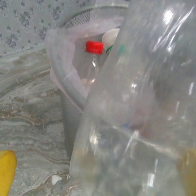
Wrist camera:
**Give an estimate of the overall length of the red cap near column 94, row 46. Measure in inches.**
I'd say 1.2 in.

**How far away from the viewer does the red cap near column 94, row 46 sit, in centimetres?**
Approximately 26.7 cm.

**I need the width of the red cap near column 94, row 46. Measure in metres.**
Roughly 0.021 m.

